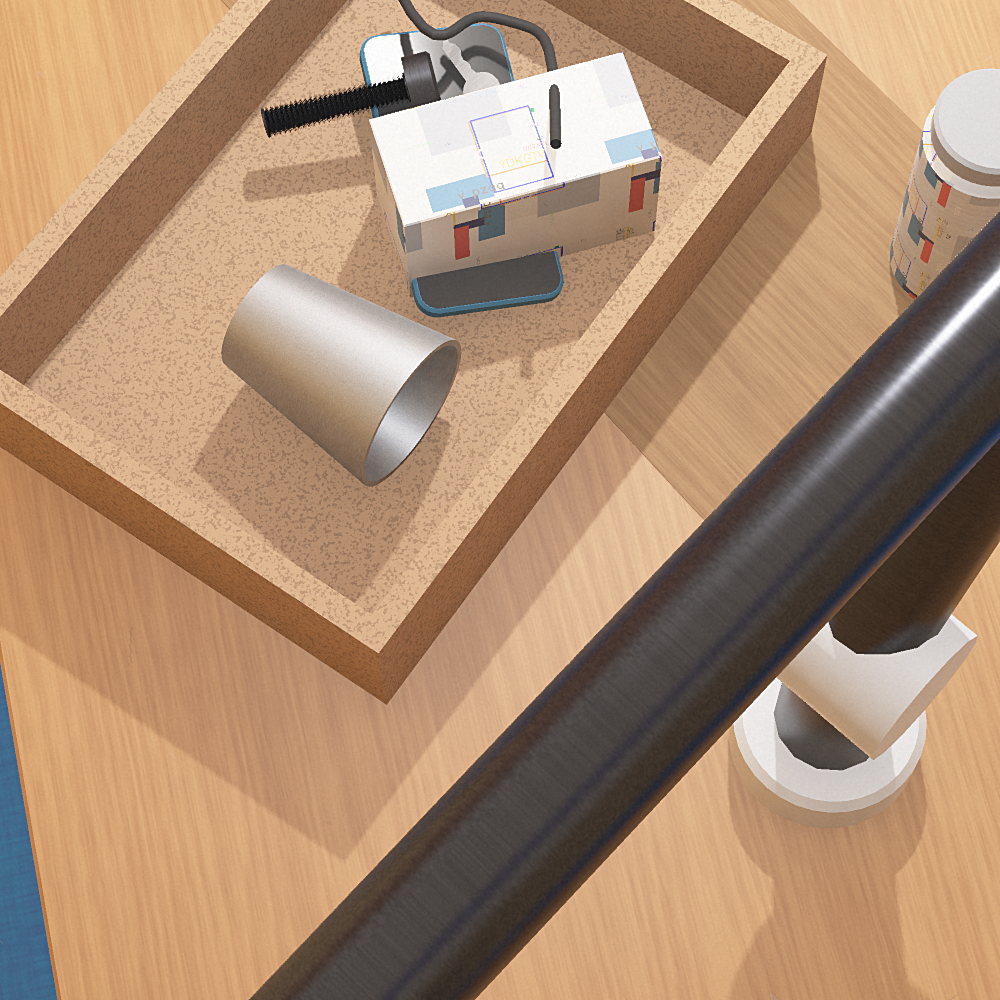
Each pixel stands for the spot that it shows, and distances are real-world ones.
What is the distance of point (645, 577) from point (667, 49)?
28.5 cm

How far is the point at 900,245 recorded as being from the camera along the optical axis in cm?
127.1

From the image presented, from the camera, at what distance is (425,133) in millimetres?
1247

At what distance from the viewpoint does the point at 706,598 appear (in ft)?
2.646

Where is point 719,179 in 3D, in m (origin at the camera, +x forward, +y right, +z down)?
(1.240, 0.106, -0.155)

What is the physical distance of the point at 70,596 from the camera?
1241 millimetres

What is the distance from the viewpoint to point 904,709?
3.419 ft

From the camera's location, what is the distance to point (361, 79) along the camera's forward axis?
4.420ft

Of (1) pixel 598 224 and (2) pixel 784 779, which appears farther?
(1) pixel 598 224

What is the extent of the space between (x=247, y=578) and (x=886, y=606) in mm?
314

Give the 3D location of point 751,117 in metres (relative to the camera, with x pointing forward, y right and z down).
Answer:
(1.253, 0.123, -0.187)

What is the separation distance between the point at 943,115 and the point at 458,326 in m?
0.268

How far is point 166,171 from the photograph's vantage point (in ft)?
4.223

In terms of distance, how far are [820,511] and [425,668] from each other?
1.454 feet

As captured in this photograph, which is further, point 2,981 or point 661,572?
point 2,981

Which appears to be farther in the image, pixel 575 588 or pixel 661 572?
pixel 575 588

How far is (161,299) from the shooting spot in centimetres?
129.8

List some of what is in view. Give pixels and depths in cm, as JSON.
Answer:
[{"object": "box", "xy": [510, 175], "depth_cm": 123.7}, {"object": "cup", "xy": [341, 368], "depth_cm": 119.8}]
